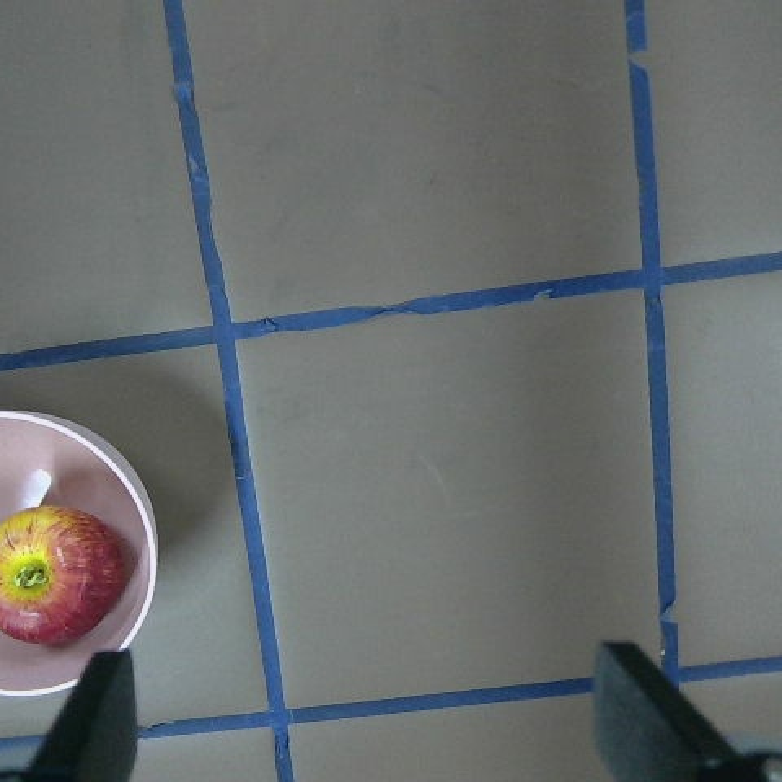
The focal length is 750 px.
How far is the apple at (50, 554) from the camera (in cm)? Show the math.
True span ≈ 7.0 cm
Edge pixels: (50, 505), (50, 642)
Span in pixels = 642 - 505 = 137 px
Depth = focal length · true span / span in pixels = 750 · 7.0 / 137 = 38.3 cm
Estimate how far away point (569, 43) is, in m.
0.392
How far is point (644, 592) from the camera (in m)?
0.443
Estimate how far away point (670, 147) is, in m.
0.400
